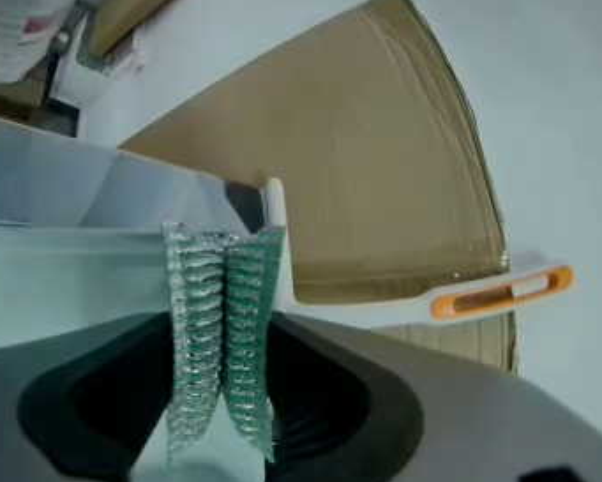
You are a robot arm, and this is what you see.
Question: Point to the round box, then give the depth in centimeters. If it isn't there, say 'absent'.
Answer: absent

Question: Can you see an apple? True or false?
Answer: False

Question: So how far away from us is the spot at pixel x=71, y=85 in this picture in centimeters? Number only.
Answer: 53.1

